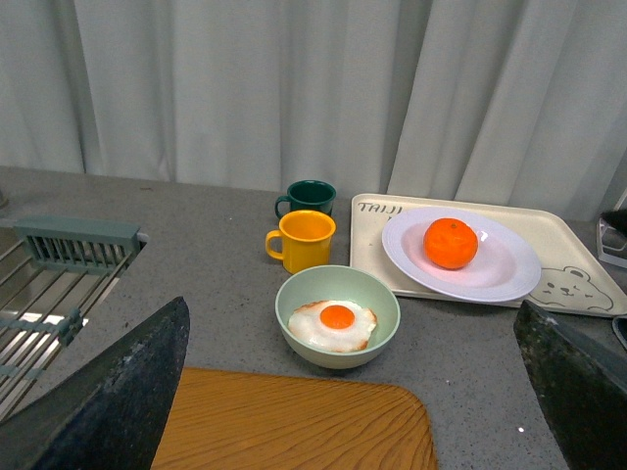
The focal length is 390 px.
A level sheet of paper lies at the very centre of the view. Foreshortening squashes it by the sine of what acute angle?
~33 degrees.
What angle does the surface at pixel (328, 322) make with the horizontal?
~1 degree.
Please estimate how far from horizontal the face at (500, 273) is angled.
~16 degrees.
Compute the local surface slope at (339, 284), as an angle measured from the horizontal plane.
~66 degrees.
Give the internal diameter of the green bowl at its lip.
~5 inches.
